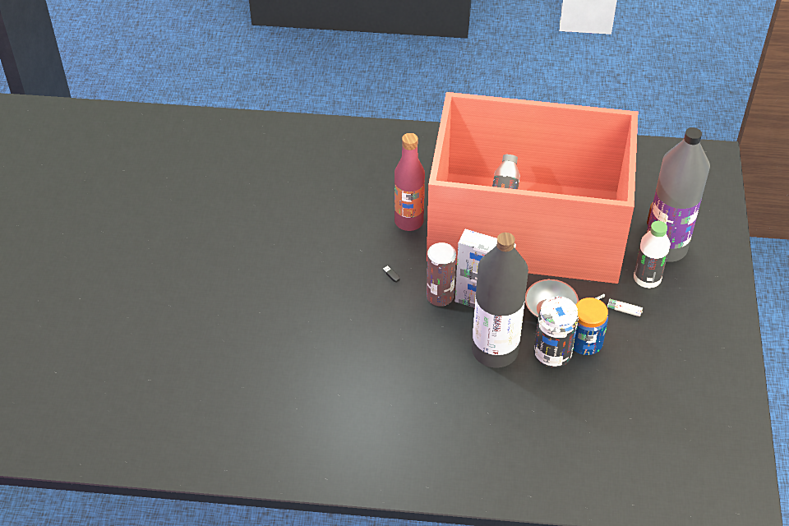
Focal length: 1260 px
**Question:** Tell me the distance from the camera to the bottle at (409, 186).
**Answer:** 8.1 feet.

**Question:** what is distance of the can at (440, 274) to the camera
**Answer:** 7.7 feet.

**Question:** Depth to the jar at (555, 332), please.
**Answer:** 7.4 feet.

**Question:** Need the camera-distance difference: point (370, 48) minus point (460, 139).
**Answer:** 5.8 feet.

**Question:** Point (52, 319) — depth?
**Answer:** 7.9 feet.

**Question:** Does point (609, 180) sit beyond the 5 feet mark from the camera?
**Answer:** Yes.

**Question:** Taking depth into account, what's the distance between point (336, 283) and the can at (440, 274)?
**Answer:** 0.8 feet.

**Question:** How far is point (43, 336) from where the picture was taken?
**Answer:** 7.9 feet.

